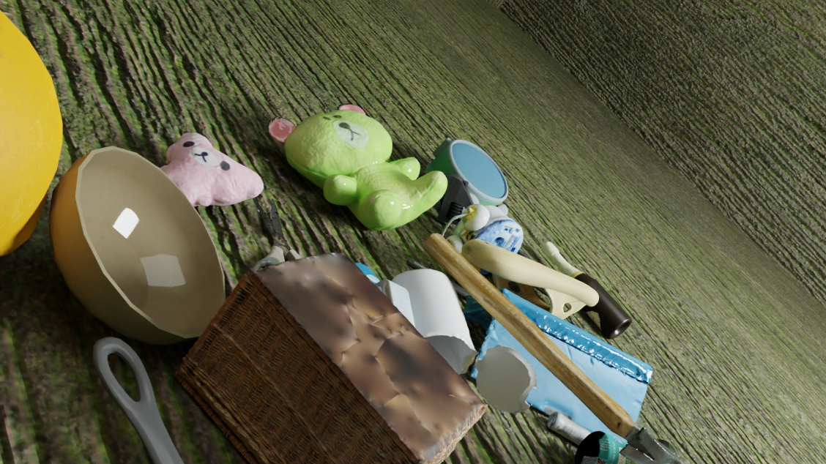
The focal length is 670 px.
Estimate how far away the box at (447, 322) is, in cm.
66.1
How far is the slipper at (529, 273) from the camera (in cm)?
86.3
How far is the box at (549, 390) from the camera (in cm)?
79.0
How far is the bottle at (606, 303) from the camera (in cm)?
103.7
